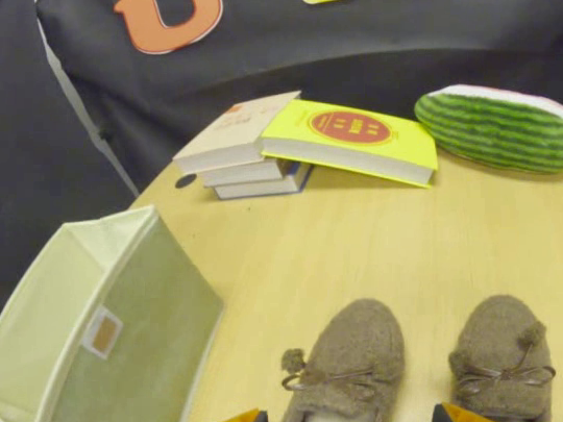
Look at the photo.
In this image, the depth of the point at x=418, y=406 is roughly 23.0 centimetres.
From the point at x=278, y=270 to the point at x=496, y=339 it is 28.5 centimetres.
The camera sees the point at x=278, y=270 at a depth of 43.3 centimetres.
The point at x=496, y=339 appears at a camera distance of 20.0 centimetres.
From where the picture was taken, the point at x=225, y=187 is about 61.7 centimetres away.
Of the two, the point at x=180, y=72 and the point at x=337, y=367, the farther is the point at x=180, y=72.
